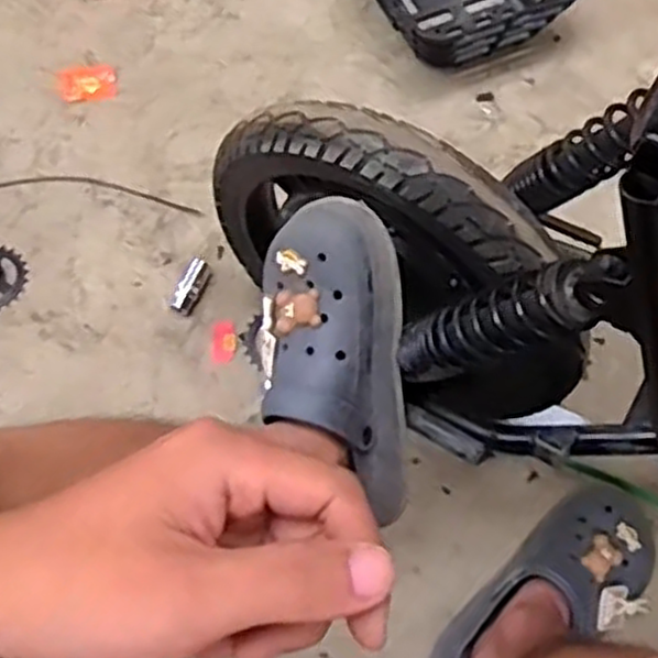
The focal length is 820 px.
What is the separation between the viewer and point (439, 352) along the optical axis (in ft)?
1.968

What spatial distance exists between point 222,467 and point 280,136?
464 millimetres

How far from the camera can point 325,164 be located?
25.19 inches

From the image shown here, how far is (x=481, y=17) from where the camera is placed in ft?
3.782

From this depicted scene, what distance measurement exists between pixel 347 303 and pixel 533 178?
0.206 m

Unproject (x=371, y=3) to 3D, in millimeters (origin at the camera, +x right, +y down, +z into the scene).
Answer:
(62, -474, 1154)

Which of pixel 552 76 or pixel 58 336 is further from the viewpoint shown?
pixel 552 76

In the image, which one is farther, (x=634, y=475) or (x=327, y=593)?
(x=634, y=475)

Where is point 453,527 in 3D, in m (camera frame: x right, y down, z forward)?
(0.135, 0.213, 0.908)

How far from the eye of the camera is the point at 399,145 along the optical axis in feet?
2.002

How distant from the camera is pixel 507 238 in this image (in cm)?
60.9

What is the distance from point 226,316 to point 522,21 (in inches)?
22.95

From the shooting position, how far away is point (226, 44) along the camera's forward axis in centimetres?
114.0

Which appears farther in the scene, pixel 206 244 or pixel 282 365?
pixel 206 244

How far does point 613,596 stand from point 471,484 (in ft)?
0.583

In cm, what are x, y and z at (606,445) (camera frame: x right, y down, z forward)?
(22.3, 9.2, 67.1)

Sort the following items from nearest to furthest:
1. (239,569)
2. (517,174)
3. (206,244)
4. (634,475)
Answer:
(239,569) → (517,174) → (634,475) → (206,244)

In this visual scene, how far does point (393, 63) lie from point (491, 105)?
14.9cm

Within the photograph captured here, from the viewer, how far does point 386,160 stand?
1.997 ft

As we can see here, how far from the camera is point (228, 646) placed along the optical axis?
250 mm

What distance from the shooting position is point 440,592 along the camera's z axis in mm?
884

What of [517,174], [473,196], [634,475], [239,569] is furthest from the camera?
[634,475]

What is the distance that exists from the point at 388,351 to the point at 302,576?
42.0cm
